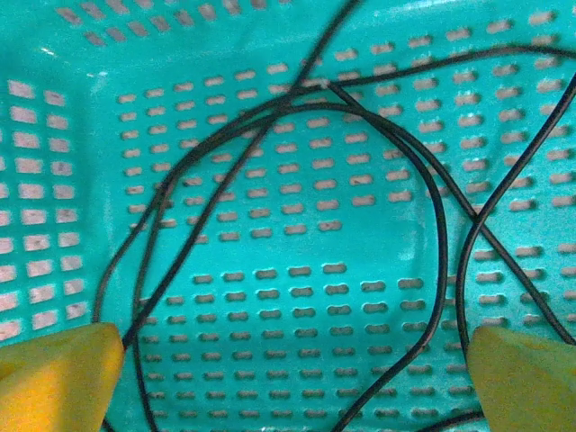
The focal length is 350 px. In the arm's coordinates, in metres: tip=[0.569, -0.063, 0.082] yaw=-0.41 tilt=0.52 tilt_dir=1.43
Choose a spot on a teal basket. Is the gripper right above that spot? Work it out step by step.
Teal basket: at (304, 287)
Going straight down, the gripper lands at: (314, 299)
Gap right in the picture ≈ -0.004 m
Gap up in the picture ≈ 0.005 m
Picture right, in the arm's axes = (cos(yaw), sin(yaw)) = (cos(-0.41), sin(-0.41)) = (0.917, -0.399)
Picture up, in the arm's axes = (-sin(yaw), cos(yaw)) = (0.399, 0.917)
Move = gap right · picture right + gap up · picture up = -0.004 · (0.917, -0.399) + 0.005 · (0.399, 0.917) = (-0.002, 0.006) m
Target = tip + move = (0.569, -0.063) + (-0.002, 0.006) = (0.567, -0.057) m
Distance to move = √((-0.002)² + 0.006²) = 0.006 m
Lined up (within 0.02 m)? 0.006 < 0.02, so yes
